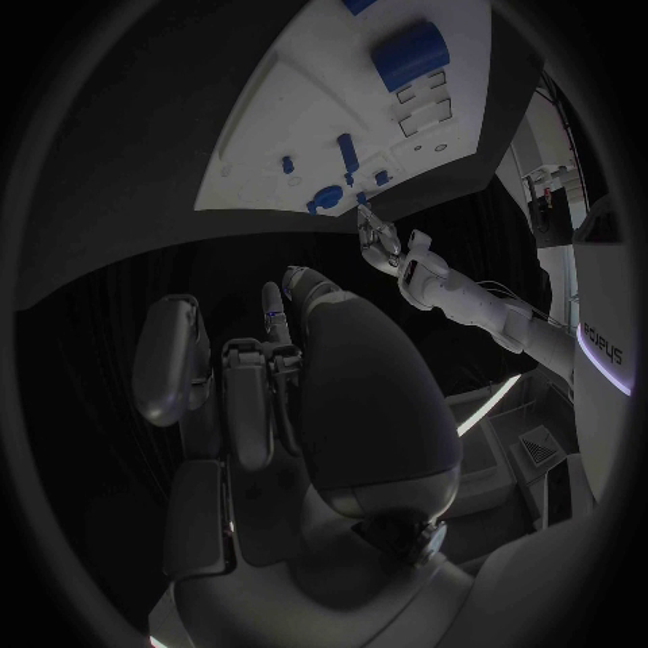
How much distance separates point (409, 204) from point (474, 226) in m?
0.83

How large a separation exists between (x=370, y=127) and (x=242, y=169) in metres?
0.17

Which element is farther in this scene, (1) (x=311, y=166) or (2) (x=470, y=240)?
(2) (x=470, y=240)

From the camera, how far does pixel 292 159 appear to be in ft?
0.63

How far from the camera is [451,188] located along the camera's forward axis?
0.42 metres

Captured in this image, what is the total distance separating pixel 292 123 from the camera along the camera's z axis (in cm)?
13.5

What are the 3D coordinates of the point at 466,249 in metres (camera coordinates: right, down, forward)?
(0.959, -0.389, 0.914)

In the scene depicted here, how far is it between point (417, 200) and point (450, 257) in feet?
2.14

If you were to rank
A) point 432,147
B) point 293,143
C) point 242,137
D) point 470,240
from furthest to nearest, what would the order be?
point 470,240
point 432,147
point 293,143
point 242,137

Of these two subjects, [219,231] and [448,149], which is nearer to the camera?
[448,149]

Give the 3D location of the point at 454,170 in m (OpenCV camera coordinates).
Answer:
(0.335, -0.304, 0.313)

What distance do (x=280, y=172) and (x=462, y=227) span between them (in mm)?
1231

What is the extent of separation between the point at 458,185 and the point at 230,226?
0.65 meters

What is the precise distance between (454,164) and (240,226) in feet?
1.63

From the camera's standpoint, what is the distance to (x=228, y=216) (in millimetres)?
290

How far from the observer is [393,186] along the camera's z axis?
37.7 centimetres

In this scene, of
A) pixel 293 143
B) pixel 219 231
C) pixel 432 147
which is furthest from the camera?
pixel 219 231

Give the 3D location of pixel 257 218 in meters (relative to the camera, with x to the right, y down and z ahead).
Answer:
(-0.131, -0.177, 0.343)

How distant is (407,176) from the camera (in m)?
0.32

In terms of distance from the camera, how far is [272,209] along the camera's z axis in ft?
1.09

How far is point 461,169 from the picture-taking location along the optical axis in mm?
304

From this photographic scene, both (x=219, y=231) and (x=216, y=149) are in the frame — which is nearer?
(x=216, y=149)

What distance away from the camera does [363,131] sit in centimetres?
16.8
